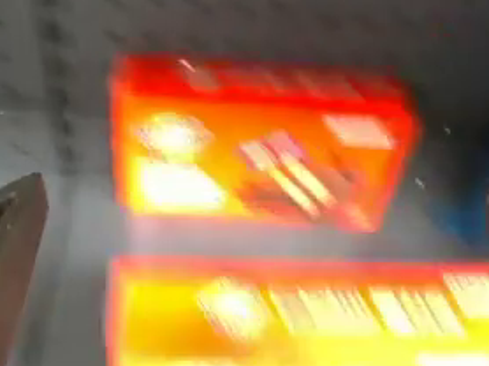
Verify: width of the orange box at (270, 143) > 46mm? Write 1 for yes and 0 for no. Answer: 1
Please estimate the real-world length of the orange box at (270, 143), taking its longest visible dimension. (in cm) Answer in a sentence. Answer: The estimated length of the orange box at (270, 143) is 19.3cm.
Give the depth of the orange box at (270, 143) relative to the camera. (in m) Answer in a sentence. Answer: The estimated depth of the orange box at (270, 143) from the camera is 0.371m.
